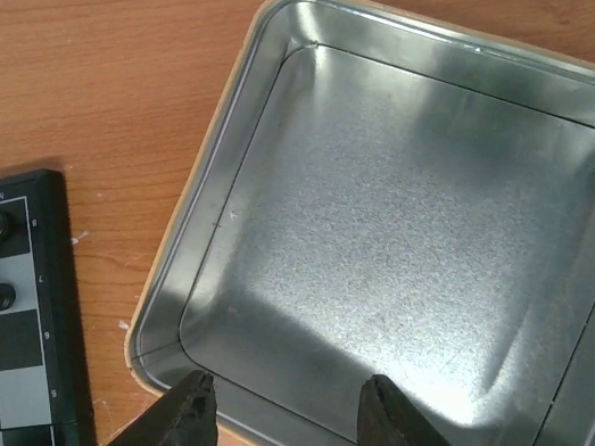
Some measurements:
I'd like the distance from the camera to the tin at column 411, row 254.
22.1 centimeters.
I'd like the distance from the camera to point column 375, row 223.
22.5 centimeters.
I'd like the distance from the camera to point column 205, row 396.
8.3 centimeters.
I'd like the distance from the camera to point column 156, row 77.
25.8 centimeters.
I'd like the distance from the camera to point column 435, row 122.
22.4 centimeters.
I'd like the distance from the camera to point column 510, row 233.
21.3 centimeters.
